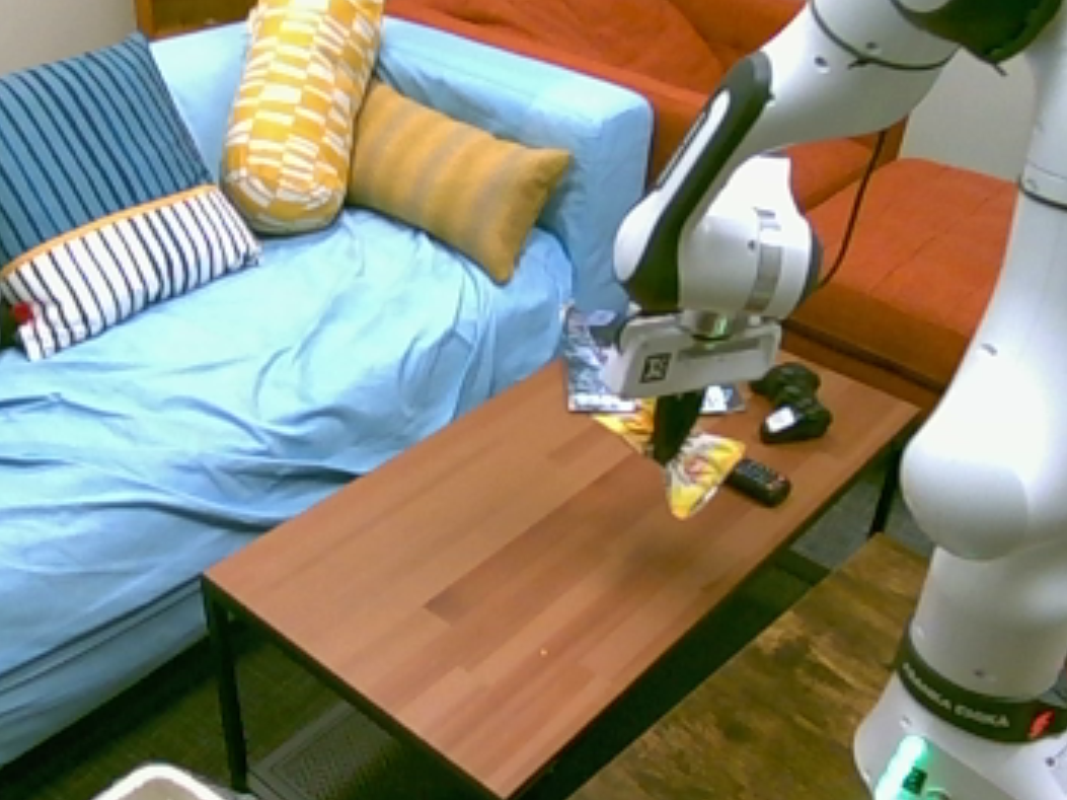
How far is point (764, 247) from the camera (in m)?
1.03
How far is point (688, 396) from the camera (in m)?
1.24
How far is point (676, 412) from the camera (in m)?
1.24
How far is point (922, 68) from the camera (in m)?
0.84
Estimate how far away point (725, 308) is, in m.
1.05
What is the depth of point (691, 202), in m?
0.97
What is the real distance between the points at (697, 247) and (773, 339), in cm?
26.4
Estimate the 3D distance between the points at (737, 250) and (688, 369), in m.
0.20
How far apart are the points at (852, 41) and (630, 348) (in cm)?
38.8
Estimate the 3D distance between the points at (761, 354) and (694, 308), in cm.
22.5
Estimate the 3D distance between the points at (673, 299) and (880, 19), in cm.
29.3
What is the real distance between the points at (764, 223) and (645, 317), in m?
0.16
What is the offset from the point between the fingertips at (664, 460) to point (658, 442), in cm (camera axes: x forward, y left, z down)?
-1.5, 0.9, -2.0
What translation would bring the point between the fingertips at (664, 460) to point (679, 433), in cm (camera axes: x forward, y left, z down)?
-2.8, -1.1, -2.9
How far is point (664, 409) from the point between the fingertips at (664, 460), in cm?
7.1
